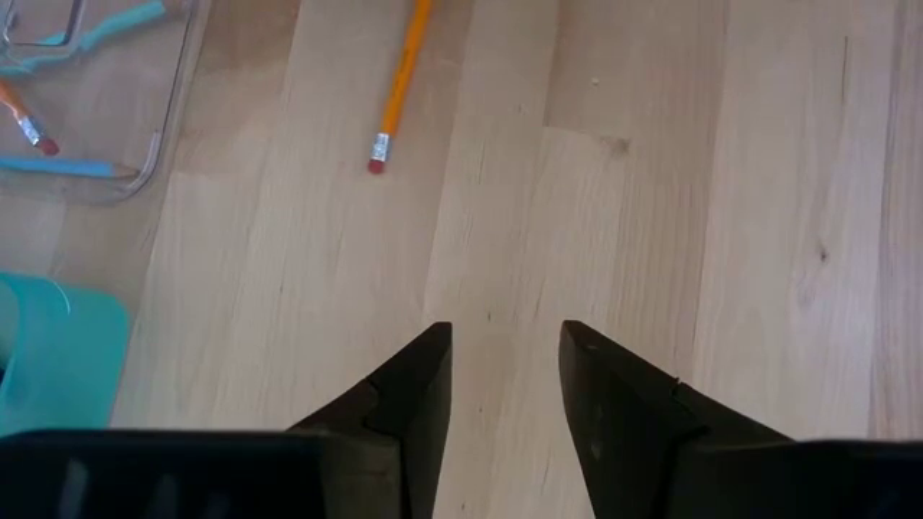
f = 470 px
[request] If this image were projected onto a see-through screen, is the teal bin at (x=62, y=322) on the right or left for viewers on the projector's side?
1. right
2. left
[reply] 2
[request] Seen from the wrist camera, if the arm fetches the orange pencil at (x=392, y=100) and brings it back to the gripper's starting point, is the trip out a move to the left?
1. yes
2. no
[reply] 1
